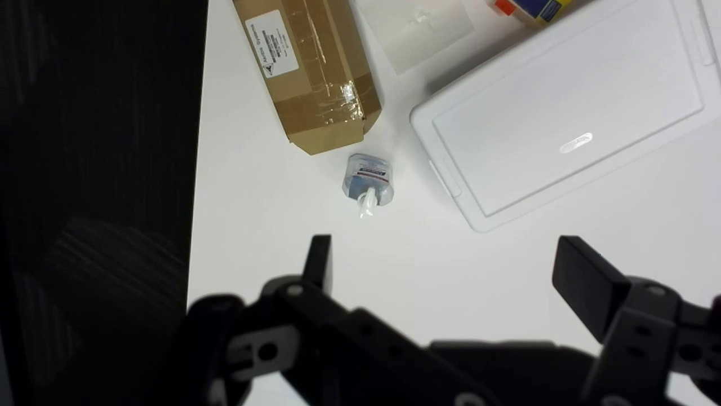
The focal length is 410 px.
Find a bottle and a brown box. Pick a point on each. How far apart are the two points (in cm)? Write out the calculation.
Bottle: pixel (368, 177), depth ≈ 56.7 cm
Brown box: pixel (315, 61), depth ≈ 54.8 cm
Difference in the image plane ≈ 16.8 cm
Depth difference = 56.7 - 54.8 = 1.9 cm
Distance = √(difference in the image plane² + depth difference²) = √(16.8² + 1.9²) = 16.9 cm
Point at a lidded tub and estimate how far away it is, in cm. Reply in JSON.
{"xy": [564, 113], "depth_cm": 50.8}
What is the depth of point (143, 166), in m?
1.491
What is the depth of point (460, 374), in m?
0.076
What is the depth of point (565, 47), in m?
0.476
